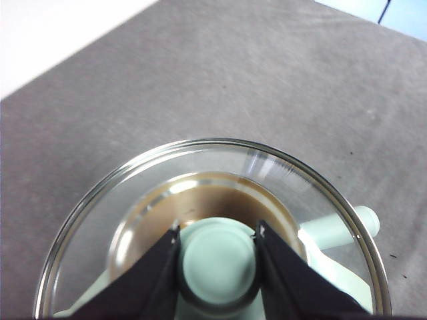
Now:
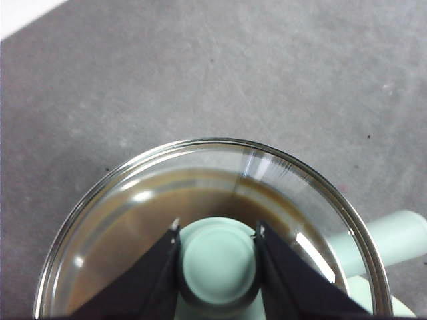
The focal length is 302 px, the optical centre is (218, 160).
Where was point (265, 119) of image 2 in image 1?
[266, 136]
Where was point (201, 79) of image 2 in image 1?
[214, 102]
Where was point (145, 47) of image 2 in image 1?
[170, 75]
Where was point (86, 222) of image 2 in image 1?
moved
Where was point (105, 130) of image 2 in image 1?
[137, 142]
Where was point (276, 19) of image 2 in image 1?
[279, 52]
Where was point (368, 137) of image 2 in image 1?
[351, 153]
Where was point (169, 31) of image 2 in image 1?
[190, 62]
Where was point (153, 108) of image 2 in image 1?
[175, 125]
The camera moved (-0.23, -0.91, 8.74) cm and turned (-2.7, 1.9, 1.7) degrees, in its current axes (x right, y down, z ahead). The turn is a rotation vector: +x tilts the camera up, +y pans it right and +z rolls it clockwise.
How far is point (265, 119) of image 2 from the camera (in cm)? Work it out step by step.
Same point in image 1: (266, 136)
Lens distortion: small
With the camera's turn undone = (266, 136) rotated by (2.7, -1.9, -1.7) degrees = (255, 120)
Disparity in x = 255 - 265 = -10 px
Pixels from centre = 255 - 218 = 37 px
Depth = (focal length * move right - pixels from centre * move ahead) / disparity = (302 * (-0.23) - 37 * 8.74) / (-10) = (-69.46 - 323.38) / (-10) = -392.84 / (-10) = 39.3 cm
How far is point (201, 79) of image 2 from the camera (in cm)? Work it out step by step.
Same point in image 1: (214, 102)
Lens distortion: small
With the camera's turn undone = (214, 102) rotated by (2.7, -1.9, -1.7) degrees = (202, 87)
Disparity in y = 87 - 79 = 8 px, too small to triangulate
Estimated depth ≈ 43.1 cm
